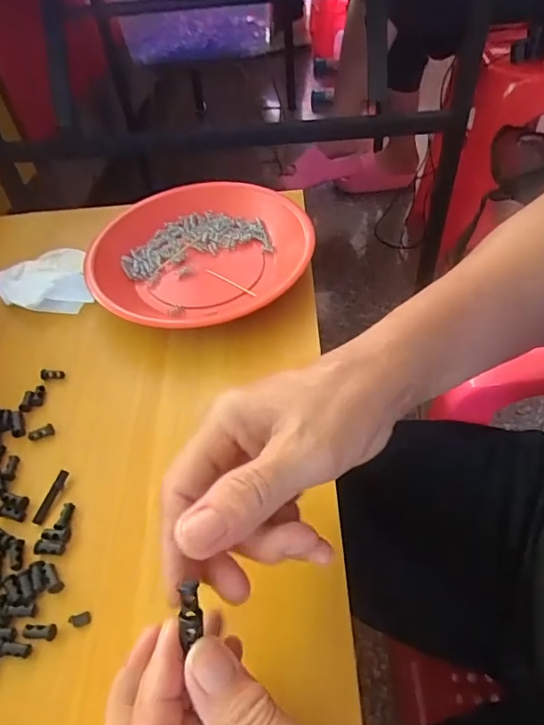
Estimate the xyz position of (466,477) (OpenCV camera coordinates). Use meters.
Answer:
(0.156, 0.093, 0.398)

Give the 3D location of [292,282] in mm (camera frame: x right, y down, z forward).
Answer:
(17, -64, 393)

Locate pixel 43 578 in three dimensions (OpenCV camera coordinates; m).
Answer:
(-0.127, 0.120, 0.275)

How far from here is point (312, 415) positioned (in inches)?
8.30

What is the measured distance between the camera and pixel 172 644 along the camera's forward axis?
0.605ft

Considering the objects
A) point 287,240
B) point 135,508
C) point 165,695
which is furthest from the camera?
point 287,240

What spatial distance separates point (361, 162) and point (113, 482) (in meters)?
1.19

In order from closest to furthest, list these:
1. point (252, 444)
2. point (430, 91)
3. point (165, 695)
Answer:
1. point (165, 695)
2. point (252, 444)
3. point (430, 91)

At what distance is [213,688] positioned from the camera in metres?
0.18

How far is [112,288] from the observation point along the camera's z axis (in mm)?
406

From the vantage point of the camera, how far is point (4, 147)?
0.78 metres

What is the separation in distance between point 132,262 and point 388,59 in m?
0.98

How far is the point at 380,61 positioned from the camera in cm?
112.1

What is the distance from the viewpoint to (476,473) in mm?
398

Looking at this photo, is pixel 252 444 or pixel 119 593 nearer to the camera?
pixel 252 444

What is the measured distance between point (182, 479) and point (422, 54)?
50.67 inches

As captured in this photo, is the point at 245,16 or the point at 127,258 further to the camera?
the point at 245,16

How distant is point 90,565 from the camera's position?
286mm

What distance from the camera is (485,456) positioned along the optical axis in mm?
407

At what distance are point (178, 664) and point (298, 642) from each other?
0.253 feet

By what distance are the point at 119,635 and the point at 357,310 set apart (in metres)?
0.97

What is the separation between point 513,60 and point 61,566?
3.239 feet

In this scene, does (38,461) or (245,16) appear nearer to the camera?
(38,461)
